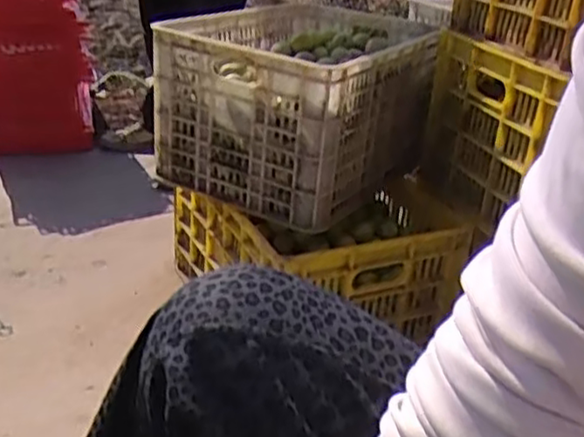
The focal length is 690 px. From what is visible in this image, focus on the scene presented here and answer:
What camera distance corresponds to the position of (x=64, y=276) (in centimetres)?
147.7

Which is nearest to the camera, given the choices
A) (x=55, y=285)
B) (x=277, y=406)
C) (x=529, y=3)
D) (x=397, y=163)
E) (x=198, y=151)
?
(x=277, y=406)

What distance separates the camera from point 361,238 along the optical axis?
1.228 metres

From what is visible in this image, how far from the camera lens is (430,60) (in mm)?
1256

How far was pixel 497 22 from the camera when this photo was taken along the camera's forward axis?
3.548 ft

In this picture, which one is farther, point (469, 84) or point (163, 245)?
point (163, 245)

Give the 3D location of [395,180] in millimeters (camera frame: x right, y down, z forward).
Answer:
(194, -72, 1287)

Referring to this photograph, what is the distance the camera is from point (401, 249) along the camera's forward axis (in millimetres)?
1088

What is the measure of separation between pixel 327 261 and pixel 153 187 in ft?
3.401

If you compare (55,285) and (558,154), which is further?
(55,285)

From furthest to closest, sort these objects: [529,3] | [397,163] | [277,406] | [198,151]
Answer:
[397,163]
[198,151]
[529,3]
[277,406]

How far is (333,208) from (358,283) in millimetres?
127

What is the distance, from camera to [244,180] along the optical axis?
1095mm

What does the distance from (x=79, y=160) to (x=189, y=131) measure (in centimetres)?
107.1

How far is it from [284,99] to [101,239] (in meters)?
0.769

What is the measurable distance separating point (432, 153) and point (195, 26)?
1.576ft

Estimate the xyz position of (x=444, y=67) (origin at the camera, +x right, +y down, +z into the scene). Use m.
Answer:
(0.266, -0.263, 1.202)

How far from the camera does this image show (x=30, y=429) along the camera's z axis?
104.3 cm

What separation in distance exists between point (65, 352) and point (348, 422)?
36.37 inches

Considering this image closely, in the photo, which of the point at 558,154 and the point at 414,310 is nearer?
the point at 558,154

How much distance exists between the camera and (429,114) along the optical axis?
1.279 m

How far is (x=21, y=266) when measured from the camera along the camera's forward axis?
4.946 feet

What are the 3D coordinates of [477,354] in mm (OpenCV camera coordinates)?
(79, 58, 295)
